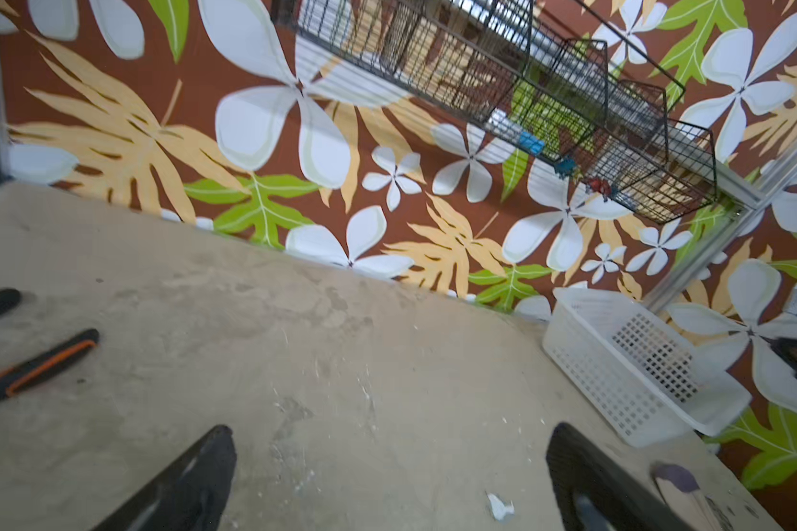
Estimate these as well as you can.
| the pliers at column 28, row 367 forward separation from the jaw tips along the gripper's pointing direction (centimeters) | 11.0 |
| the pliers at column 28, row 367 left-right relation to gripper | left |
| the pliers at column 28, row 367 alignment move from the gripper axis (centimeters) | 26.2 to the left, 7.9 down |
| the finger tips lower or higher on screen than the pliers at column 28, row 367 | lower |
